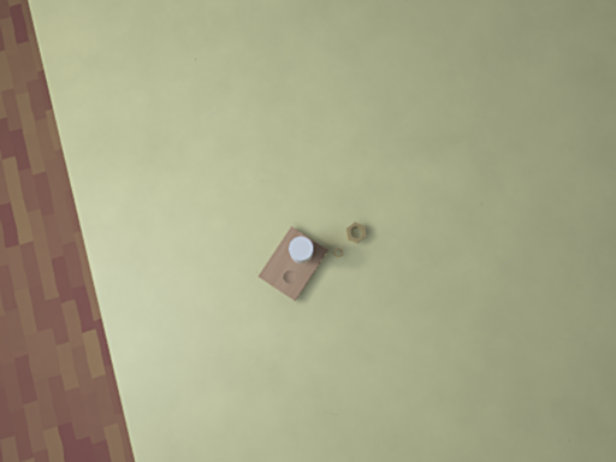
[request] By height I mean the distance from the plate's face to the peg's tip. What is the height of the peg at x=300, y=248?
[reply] about 3.7 cm
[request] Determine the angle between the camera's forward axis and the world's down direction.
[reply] about 9 degrees
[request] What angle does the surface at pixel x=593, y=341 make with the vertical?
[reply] about 90 degrees
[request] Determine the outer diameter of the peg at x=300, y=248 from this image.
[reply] about 2.3 cm
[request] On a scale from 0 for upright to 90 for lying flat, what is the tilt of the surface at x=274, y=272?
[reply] about 90 degrees
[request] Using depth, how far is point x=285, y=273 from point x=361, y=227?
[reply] about 9.3 cm
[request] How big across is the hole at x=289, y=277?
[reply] about 1.4 cm
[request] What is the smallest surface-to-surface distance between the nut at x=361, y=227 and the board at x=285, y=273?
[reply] about 2.4 cm
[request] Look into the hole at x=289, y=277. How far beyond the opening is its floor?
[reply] about 0.4 cm
